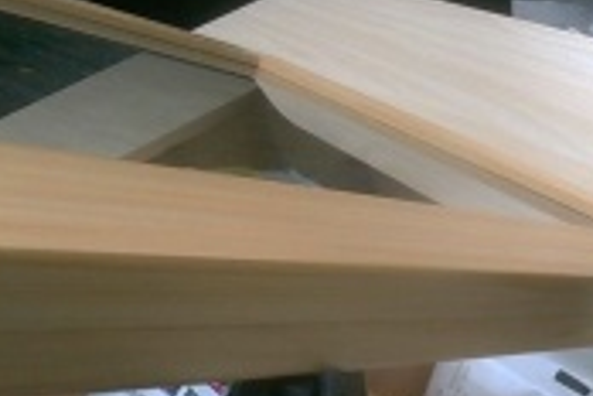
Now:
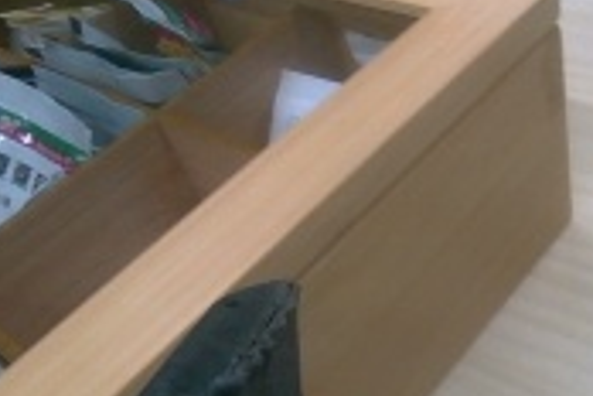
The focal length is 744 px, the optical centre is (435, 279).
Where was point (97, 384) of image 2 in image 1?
out of view
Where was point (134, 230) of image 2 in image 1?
out of view
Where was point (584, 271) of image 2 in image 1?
out of view
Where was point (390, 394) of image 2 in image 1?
out of view
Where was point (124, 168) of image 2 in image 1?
out of view
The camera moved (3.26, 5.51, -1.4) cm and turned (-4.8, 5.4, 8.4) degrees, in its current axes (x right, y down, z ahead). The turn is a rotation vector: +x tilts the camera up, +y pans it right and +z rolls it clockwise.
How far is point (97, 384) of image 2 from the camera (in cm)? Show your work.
Match in image 1: out of view, so can't triangulate
Estimated depth ≈ 12.6 cm
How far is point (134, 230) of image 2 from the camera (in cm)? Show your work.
Match in image 1: out of view, so can't triangulate
Estimated depth ≈ 20.6 cm
